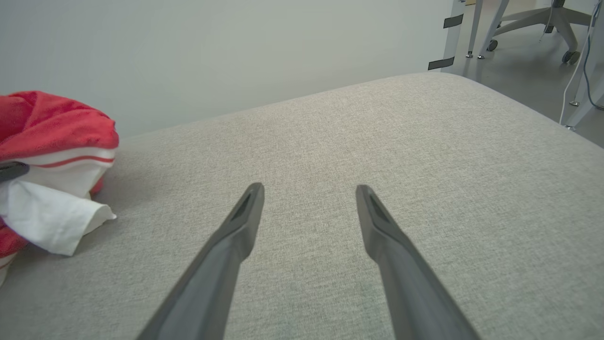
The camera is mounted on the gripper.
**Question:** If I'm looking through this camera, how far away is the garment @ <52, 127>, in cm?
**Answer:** ~17.3 centimetres

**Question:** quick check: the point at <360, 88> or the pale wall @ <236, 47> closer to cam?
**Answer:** the point at <360, 88>

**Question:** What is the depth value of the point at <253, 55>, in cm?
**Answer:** ~52.7 centimetres

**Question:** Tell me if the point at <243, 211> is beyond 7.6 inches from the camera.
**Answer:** nope

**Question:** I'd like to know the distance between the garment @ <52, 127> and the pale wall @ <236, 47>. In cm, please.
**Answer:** ~41.9 centimetres

